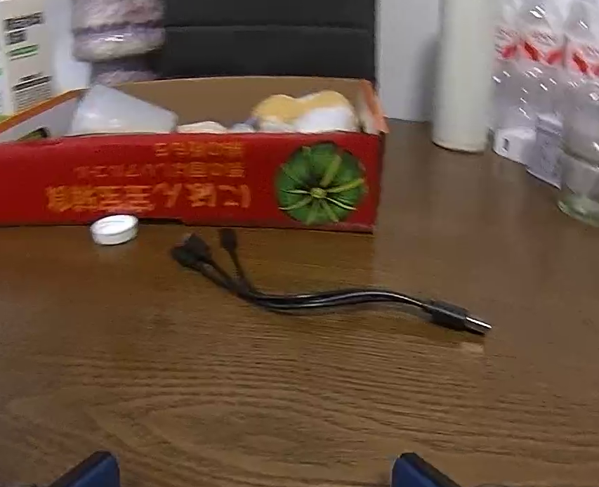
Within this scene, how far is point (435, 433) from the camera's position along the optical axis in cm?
19.6

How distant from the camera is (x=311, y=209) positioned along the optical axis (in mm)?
348

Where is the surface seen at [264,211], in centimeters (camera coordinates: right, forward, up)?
(-2.3, 35.1, 2.1)

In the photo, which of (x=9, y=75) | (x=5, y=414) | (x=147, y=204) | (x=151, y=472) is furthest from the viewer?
(x=9, y=75)

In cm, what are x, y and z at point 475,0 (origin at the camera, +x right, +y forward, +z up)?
(18.3, 48.2, 25.8)

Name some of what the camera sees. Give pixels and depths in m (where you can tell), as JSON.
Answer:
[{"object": "glass", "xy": [596, 168]}, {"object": "white round cap", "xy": [113, 229], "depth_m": 0.341}, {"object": "white thermos", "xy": [466, 48], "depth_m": 0.508}, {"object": "red cardboard box", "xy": [178, 189], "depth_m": 0.347}, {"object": "black multi-head cable", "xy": [326, 294]}]

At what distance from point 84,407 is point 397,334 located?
153mm

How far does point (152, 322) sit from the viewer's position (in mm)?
260

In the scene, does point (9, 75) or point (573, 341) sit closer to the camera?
point (573, 341)

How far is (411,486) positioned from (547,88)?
62.0 cm

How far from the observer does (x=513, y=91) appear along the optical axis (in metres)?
0.617

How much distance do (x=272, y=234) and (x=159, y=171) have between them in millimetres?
88

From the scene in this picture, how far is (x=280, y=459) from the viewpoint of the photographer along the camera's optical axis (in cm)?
18.3

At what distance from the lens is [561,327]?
10.46 inches

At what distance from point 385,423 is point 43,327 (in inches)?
7.24

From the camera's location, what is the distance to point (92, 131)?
0.402m

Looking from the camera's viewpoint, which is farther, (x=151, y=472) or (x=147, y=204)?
(x=147, y=204)

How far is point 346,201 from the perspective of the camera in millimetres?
342
